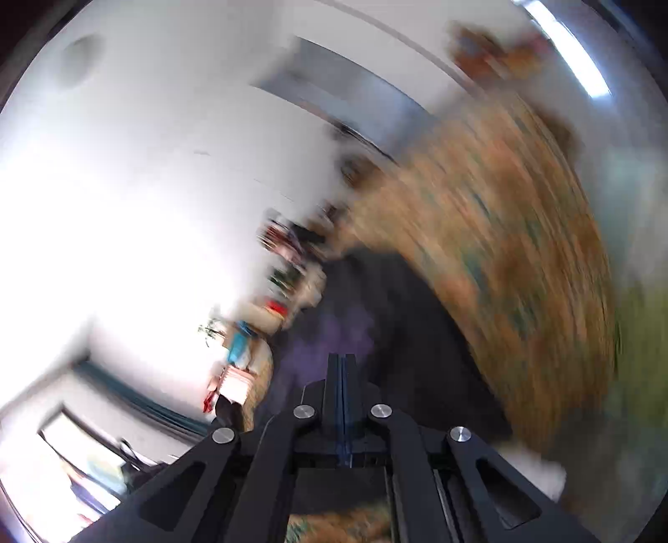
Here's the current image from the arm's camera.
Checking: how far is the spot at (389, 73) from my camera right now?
2.57 meters
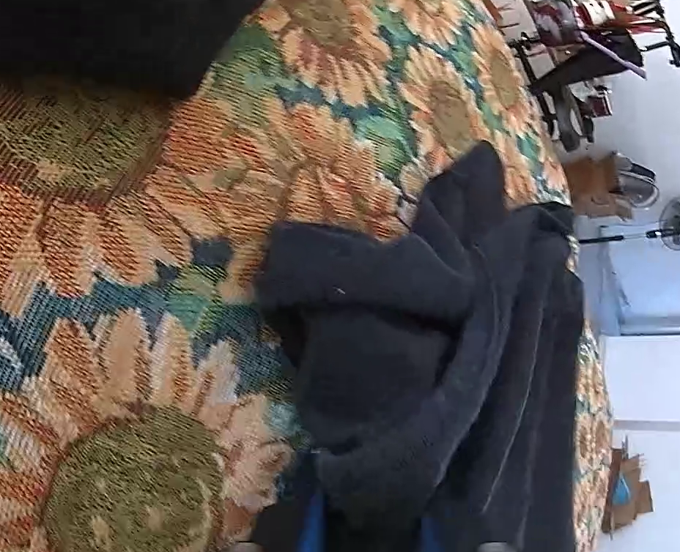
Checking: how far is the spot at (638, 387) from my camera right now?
3.03 meters
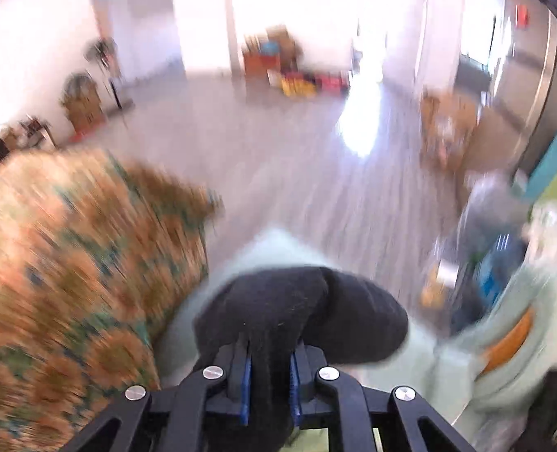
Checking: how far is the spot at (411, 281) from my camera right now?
0.83 meters
